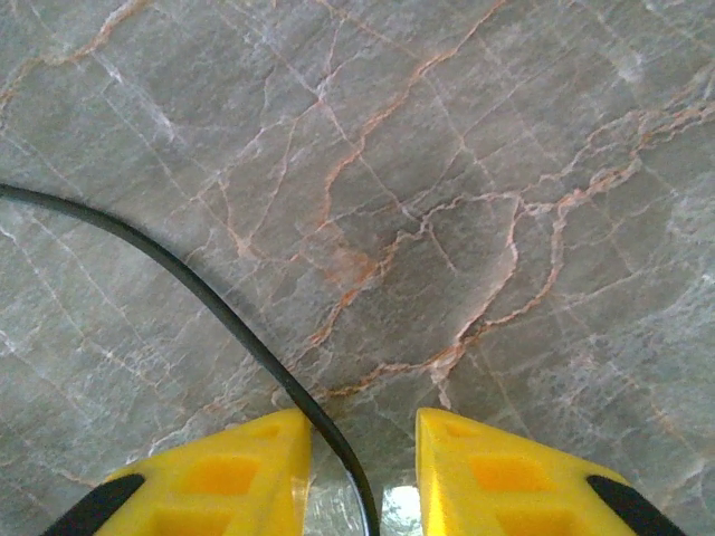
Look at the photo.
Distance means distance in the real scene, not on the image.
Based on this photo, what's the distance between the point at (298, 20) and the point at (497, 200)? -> 0.053 m.
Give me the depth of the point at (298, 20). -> 0.086 m.
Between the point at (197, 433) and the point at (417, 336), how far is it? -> 0.055 m.
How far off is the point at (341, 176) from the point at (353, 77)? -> 0.020 m.
